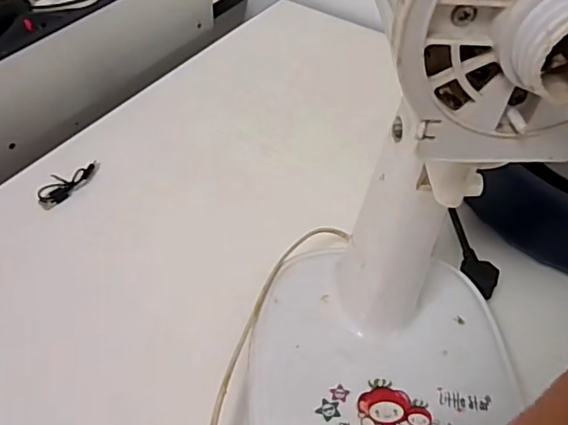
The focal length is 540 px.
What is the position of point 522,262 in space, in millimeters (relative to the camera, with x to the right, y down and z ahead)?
(216, 46, 492)

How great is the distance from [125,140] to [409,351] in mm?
382

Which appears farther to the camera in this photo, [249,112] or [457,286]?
[249,112]

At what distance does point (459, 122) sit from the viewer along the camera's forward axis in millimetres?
201

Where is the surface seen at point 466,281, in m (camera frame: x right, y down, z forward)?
(0.148, 0.056, 0.441)

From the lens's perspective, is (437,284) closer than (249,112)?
Yes

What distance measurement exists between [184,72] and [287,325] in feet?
1.37

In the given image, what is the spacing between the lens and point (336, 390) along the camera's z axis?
36.5cm

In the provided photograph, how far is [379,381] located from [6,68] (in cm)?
48.1

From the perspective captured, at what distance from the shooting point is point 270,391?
365mm

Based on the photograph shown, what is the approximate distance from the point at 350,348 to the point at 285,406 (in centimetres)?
6.4

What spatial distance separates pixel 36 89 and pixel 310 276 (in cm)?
39.2

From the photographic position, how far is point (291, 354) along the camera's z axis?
384mm

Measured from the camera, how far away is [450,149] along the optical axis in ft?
0.69

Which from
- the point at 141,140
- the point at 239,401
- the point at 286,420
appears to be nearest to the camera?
the point at 286,420

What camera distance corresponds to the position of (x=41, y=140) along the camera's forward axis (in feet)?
2.08

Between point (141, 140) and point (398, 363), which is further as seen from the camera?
point (141, 140)

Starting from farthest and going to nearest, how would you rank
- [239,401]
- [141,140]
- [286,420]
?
[141,140], [239,401], [286,420]

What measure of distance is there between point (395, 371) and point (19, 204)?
37.9 cm

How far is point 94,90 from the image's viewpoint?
67.8cm

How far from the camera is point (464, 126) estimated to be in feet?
0.66

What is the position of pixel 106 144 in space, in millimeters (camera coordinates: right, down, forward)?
(-194, -75, 593)

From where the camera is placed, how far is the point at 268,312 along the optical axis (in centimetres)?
40.8
